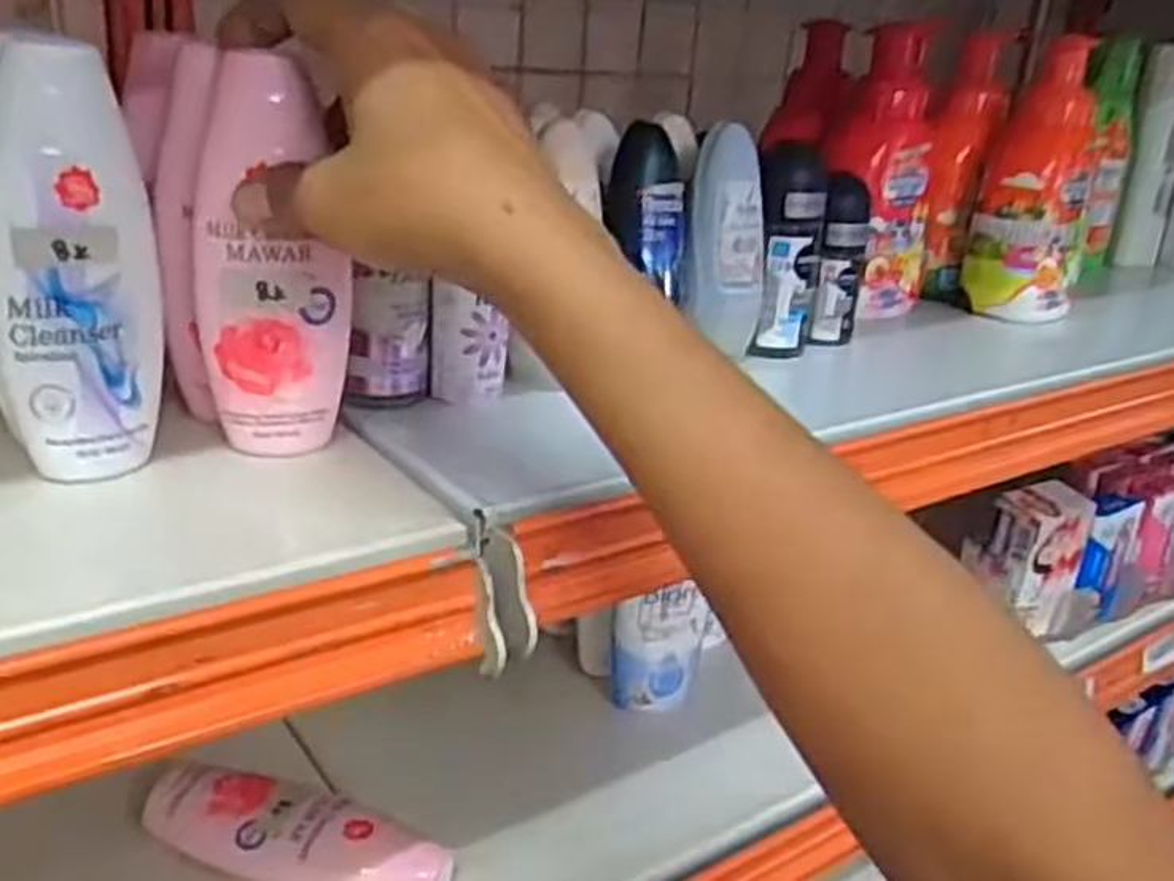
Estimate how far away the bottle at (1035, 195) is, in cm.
62.4
